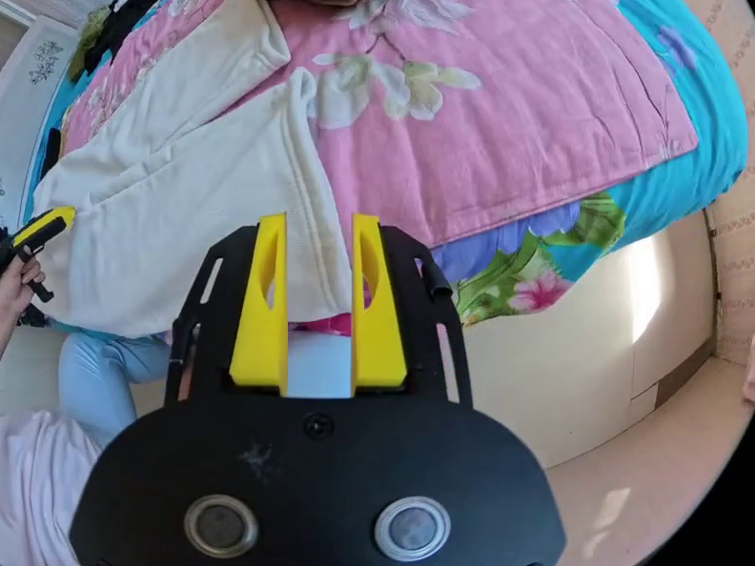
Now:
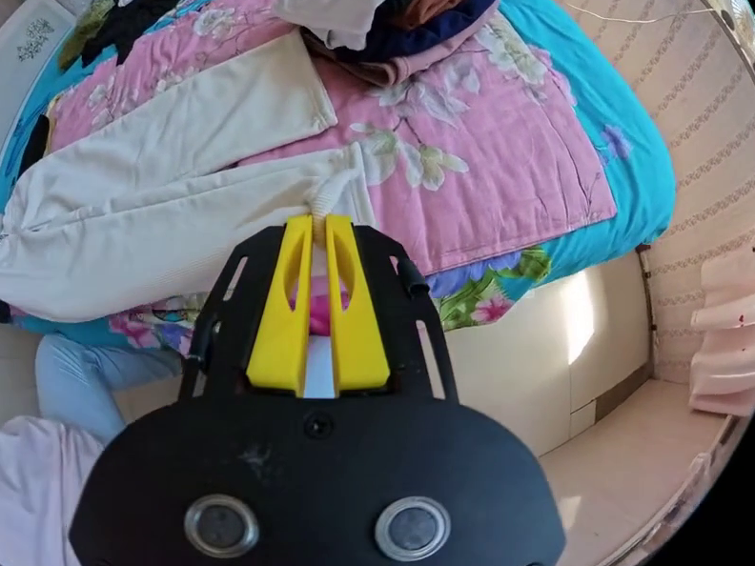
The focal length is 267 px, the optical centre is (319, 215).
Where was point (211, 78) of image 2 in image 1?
[177, 52]
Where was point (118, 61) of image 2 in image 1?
[111, 62]
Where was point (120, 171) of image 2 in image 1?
[104, 166]
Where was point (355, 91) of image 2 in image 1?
[319, 21]
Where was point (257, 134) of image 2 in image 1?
[211, 96]
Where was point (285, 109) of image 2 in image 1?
[232, 62]
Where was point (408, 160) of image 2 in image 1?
[387, 85]
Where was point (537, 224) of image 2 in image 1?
[599, 158]
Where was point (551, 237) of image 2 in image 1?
[623, 179]
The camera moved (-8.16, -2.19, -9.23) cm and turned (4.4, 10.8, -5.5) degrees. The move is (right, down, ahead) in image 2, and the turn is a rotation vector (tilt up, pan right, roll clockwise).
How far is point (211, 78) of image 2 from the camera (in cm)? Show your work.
In image 1: (177, 52)
Lens distortion: too large to triangulate
Depth by eye ≈ 43.2 cm
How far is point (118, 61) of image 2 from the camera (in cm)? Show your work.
In image 1: (111, 62)
Lens distortion: too large to triangulate
Depth by eye ≈ 58.3 cm
